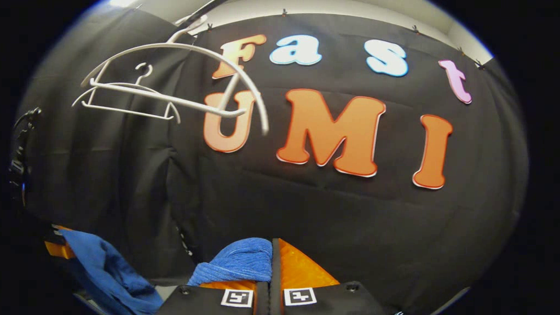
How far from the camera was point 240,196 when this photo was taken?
2.551 ft

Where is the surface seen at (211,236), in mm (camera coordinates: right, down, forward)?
(-398, 532, 878)

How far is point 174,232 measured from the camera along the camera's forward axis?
2.955 ft

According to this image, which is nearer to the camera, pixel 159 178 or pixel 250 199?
pixel 250 199

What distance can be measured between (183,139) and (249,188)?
1.726ft

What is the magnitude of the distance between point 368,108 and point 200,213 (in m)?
1.063

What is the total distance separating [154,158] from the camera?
32.52 inches

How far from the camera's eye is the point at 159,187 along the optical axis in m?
0.855

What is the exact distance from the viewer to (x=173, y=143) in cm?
90.7

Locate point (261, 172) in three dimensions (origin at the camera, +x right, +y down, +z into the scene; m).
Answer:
(-0.076, 0.071, 0.731)

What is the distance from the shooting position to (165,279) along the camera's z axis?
0.711 metres

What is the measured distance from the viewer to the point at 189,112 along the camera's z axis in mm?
885

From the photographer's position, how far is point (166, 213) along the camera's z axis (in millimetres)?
884

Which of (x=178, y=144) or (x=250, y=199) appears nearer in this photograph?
(x=250, y=199)

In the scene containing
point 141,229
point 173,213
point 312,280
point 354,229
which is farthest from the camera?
point 173,213

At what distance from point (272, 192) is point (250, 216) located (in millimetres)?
183

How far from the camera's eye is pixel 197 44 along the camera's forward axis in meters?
0.949

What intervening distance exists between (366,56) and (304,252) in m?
1.014

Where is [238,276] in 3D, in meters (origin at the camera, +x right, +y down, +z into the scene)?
(-0.023, 0.079, 0.078)

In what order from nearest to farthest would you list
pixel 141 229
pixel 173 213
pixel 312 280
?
pixel 312 280 < pixel 141 229 < pixel 173 213

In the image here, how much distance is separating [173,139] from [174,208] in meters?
0.495

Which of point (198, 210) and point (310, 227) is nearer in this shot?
point (310, 227)

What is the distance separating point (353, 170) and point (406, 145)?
0.244 m
